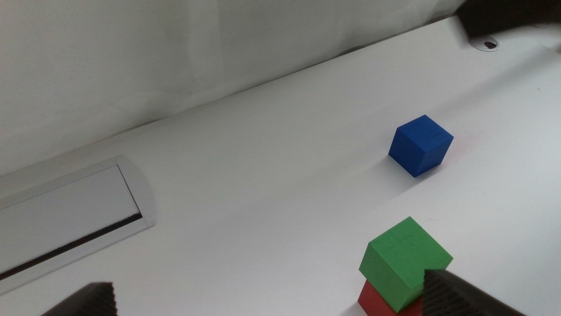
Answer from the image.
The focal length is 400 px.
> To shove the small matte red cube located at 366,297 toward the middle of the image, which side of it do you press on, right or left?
Right
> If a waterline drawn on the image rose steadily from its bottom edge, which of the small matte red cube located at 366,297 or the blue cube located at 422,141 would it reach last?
The blue cube
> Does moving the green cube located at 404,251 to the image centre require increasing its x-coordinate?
No
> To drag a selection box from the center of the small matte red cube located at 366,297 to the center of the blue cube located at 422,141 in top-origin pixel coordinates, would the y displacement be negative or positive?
Negative
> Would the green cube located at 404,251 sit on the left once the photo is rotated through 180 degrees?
Yes
